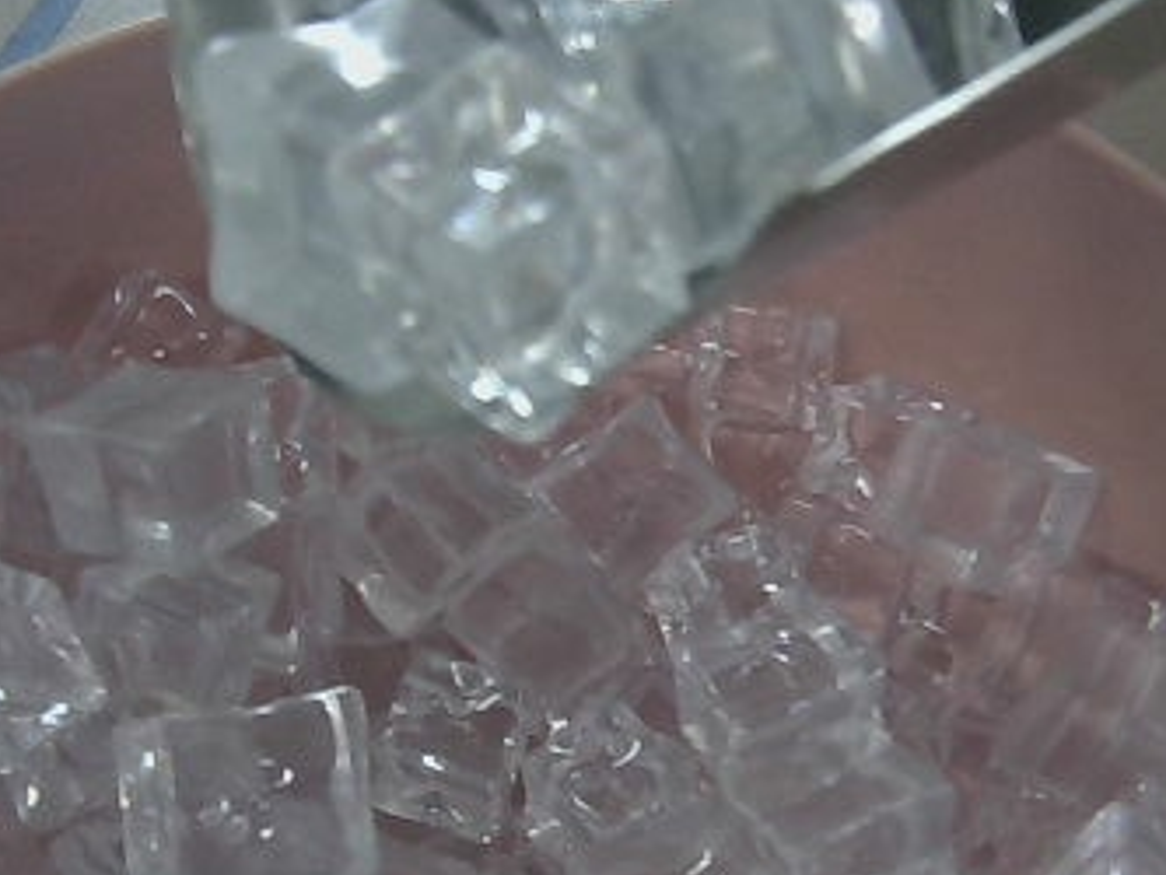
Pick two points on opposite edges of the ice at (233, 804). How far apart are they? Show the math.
Actual size ≈ 2.8 cm
Edge pixels: (124, 823), (366, 783)
Size in the image = √((366 - 124)² + (823 - 783)²) = 245 px
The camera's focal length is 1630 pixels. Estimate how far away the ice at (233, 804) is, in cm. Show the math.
Distance from the camera = focal length · actual size / size in the image = 1630 · 2.8 / 245 = 18.6 cm
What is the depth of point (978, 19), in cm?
15.7
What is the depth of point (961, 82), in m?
0.156
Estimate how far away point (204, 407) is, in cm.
22.0
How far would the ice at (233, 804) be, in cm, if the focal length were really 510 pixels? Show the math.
Distance from the camera = focal length · actual size / size in the image = 510 · 2.8 / 245 = 5.8 cm
